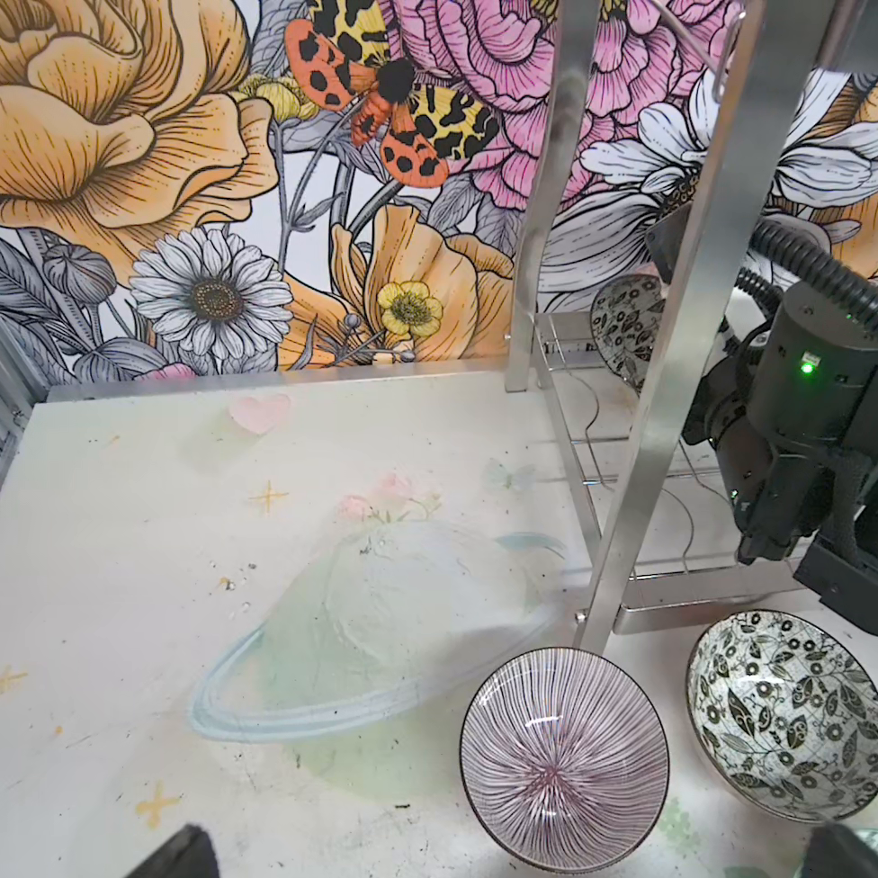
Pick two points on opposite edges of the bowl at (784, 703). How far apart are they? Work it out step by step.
True span ≈ 10.5 cm
Edges: (725, 778), (849, 654)
Apparent span = √((849 - 725)² + (778 - 654)²) = 175 px
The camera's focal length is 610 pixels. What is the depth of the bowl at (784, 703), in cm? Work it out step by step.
Distance = focal length · true span / apparent span = 610 · 10.5 / 175 = 36.6 cm
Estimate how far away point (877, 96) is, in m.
0.501
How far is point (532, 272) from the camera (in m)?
0.476
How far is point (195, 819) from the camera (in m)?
0.348
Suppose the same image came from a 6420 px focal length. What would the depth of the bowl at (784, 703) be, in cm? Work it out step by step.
Distance = focal length · true span / apparent span = 6420 · 10.5 / 175 = 385.2 cm
